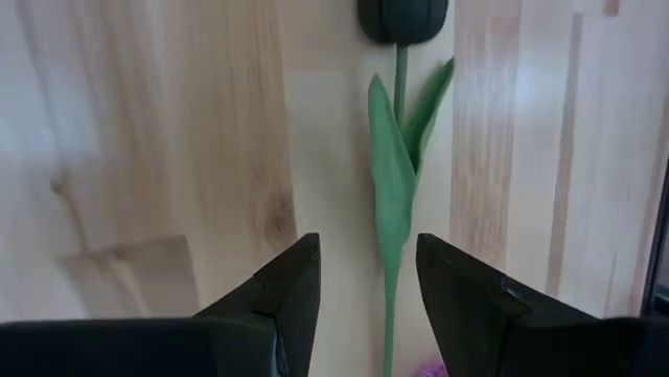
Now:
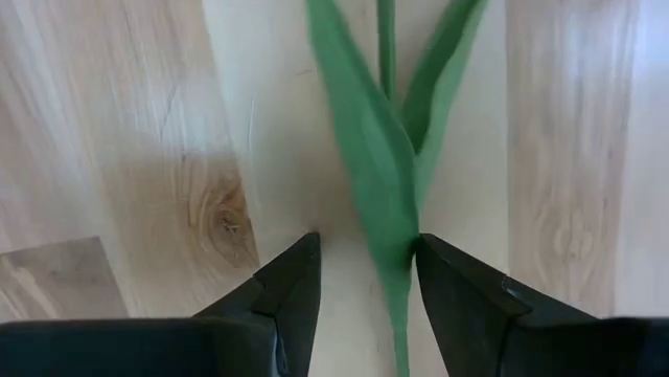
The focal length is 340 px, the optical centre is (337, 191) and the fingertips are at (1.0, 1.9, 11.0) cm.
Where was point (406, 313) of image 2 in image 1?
[396, 282]
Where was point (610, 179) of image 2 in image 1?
[503, 194]
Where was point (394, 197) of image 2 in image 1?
[399, 207]
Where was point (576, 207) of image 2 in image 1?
[486, 216]
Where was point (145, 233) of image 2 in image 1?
[221, 232]
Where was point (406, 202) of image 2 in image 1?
[406, 211]
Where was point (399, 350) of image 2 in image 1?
[386, 312]
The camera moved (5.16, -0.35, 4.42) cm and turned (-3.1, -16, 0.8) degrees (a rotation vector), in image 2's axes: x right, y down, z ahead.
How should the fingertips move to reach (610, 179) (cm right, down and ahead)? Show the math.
In image 1: (503, 194)
Lens distortion: small, but the shift is too small to rely on once the turn is undone
Depth by eye ≈ 12.5 cm
Right of the camera ≈ 10.2 cm
Down from the camera ≈ -0.4 cm
From the fingertips = (right, down, depth) − fingertips = (10.2, -0.4, 12.5) − (1.0, 1.9, 11.0) = (9.2, -2.3, 1.5) cm
If I closed now, would that point be between the fingertips? no
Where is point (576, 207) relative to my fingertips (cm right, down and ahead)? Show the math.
In image 1: (486, 216)
Lens distortion: small
With the camera's turn undone = (486, 216) rotated by (3.1, 16, -0.8) degrees = (619, 197)
Shift in x = 619 − 576 = 43 px
Pixels from centre = 619 − 337 = 282 px
Depth = (focal length × move right − pixels from centre × move ahead) / shift = (340 × 5.16 − 282 × 4.42) / 43 = (1754.4 − 1246.44) / 43 = 507.96 / 43 = 11.8 cm
Right of the camera ≈ 8.4 cm
Down from the camera ≈ 0.6 cm
From the fingertips = (right, down, depth) − fingertips = (8.4, 0.6, 11.8) − (1.0, 1.9, 11.0) = (7.4, -1.3, 0.8) cm
If I closed now, would that point be between the fingertips? no
